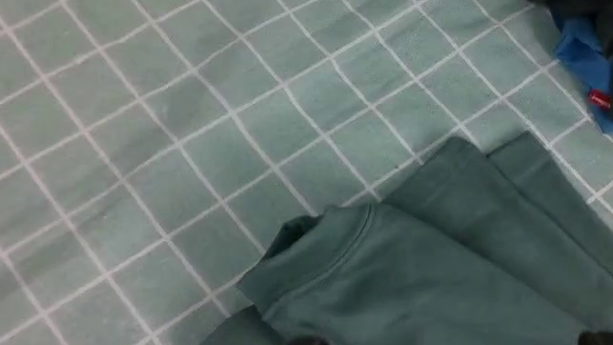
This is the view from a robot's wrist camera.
From the lens, the spot at [144, 81] is about 589 mm away.
The estimated depth of the spot at [338, 49] from the camera is 602 mm.
Seen from the camera, the spot at [205, 8] lies at a depth of 617 mm.
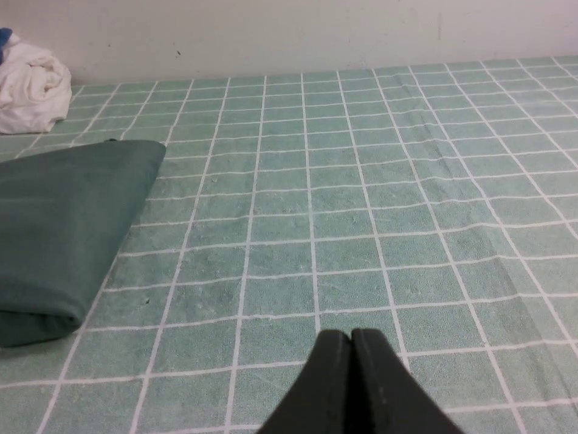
From the lens, the spot at [338, 374] is about 92 mm away.
The estimated depth of the spot at [54, 360] from the camera is 330 mm.
Seen from the camera, the spot at [344, 148] lies at a depth of 534 mm.
